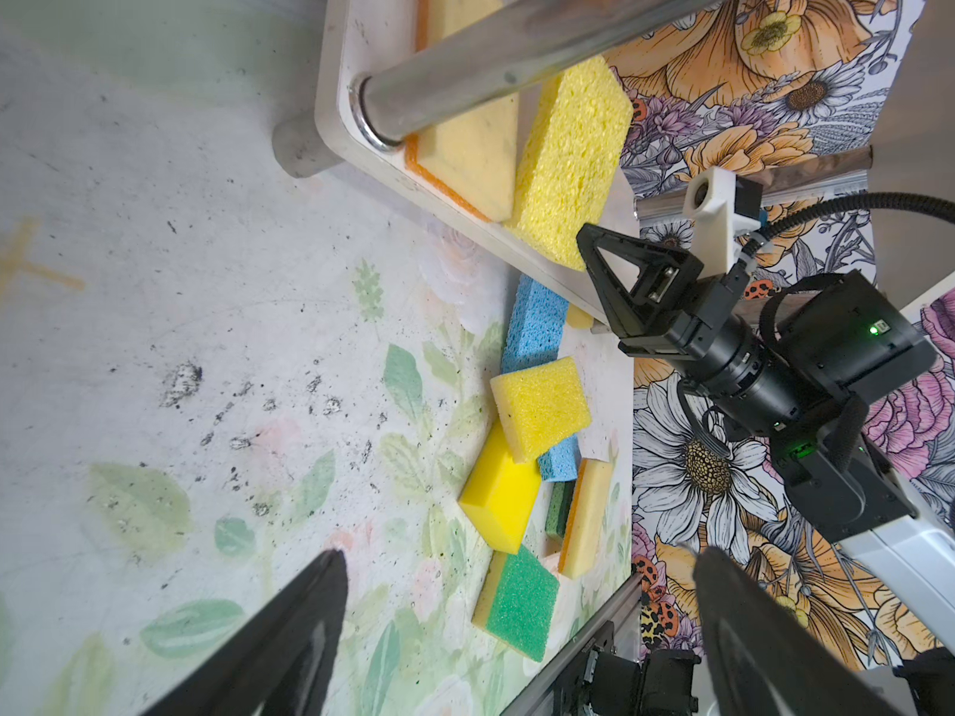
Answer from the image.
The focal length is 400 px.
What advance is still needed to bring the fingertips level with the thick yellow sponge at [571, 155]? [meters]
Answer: 0.218
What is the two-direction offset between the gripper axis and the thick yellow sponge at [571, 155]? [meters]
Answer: 0.029 to the right, 0.074 up
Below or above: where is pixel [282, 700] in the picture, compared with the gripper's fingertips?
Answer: below
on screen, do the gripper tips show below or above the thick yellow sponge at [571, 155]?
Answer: below
